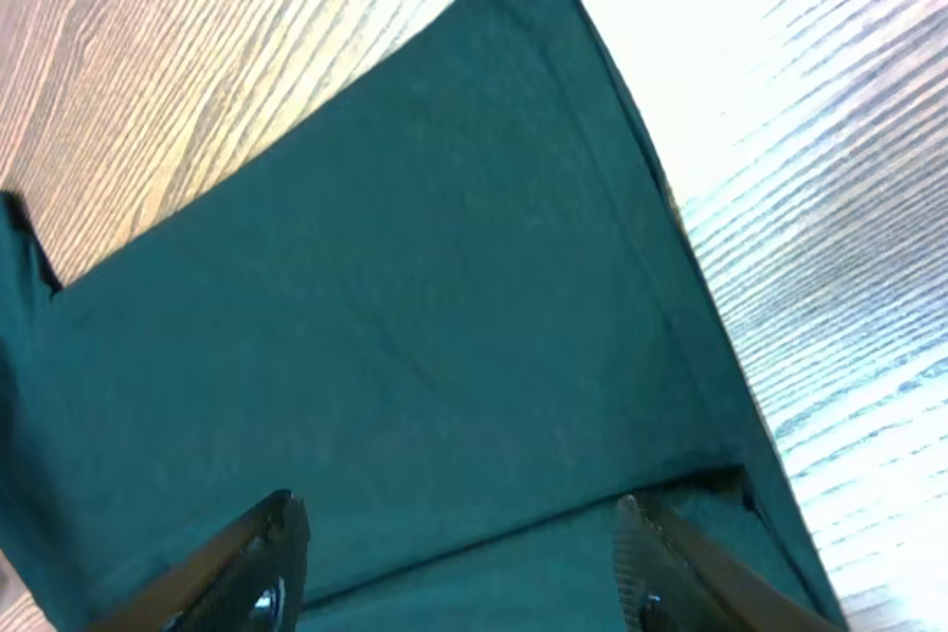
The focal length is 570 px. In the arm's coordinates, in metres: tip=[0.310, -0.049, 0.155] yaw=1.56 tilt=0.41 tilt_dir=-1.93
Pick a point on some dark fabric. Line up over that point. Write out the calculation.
Dark fabric: pixel (402, 336)
Going straight down, the gripper lands at: (608, 293)
Gap right in the image ≈ -0.099 m
Gap up in the image ≈ -0.032 m
Image right, in the arm's axes = (cos(yaw), sin(yaw)) = (cos(1.56), sin(1.56)) = (0.011, 1.000)
Image up, in the arm's axes = (-sin(yaw), cos(yaw)) = (-1.000, 0.011)
Move = gap right * image right + gap up * image up = -0.099 * (0.011, 1.000) + (-0.032) * (-1.000, 0.011) = (0.031, -0.099) m
New position = tip + move = (0.310, -0.049) + (0.031, -0.099) = (0.341, -0.148) m
Length of the move = sqrt(0.031^2 + (-0.099)^2) = 0.104 m
Lined up already (within 0.02 m)? 0.104 >= 0.02, so no
